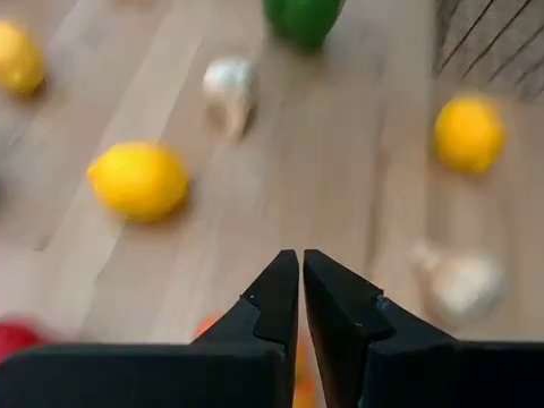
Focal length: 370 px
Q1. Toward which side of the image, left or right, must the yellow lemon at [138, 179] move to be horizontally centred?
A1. right

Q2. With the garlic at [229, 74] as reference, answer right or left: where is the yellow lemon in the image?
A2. left

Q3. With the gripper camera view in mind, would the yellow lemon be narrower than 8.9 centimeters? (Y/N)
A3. Y

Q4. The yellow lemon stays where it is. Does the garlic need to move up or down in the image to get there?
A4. down

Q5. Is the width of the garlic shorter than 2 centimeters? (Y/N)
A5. N

